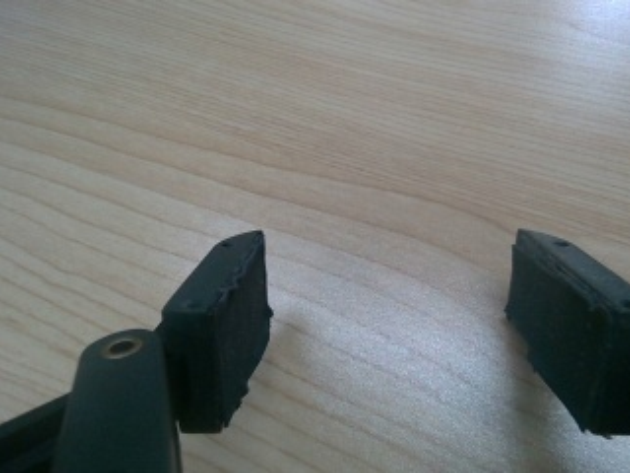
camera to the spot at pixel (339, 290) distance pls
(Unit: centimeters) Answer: 11.7 centimeters
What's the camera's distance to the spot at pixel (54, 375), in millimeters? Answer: 119 millimeters
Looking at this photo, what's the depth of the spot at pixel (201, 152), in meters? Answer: 0.154 meters
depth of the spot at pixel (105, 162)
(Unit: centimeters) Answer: 16.0 centimeters
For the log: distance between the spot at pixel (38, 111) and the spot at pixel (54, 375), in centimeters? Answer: 11.7 centimeters
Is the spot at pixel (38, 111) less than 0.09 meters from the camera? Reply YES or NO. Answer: NO
